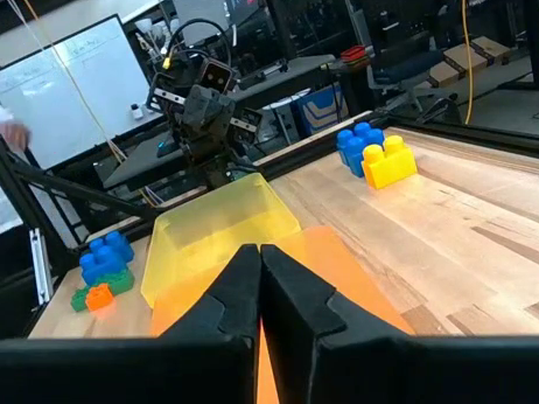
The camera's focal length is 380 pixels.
If this image were displayed normally, would the tiny blue block located at (117, 241) show up on the right or left half? -> left
If the yellow block located at (389, 166) got shoved away from the tiny blue block located at (117, 241), would it move to the right from the camera's view? -> yes
